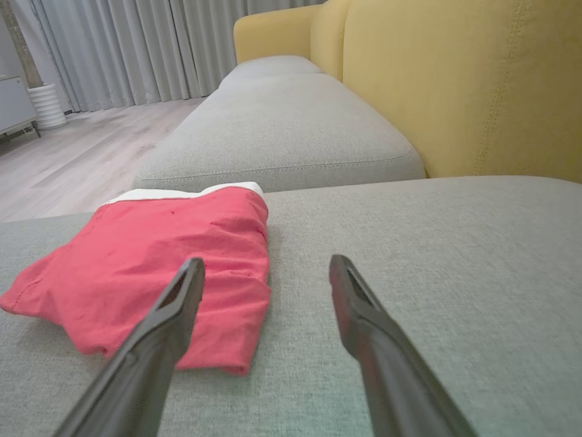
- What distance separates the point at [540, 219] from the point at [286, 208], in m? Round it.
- around 0.23 m
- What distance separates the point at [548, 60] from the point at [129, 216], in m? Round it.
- around 0.53 m
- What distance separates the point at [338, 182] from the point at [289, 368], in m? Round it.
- around 0.43 m
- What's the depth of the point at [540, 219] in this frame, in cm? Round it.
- around 29 cm
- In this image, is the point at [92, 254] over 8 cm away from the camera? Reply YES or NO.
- YES
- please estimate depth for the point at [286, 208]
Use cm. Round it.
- around 32 cm
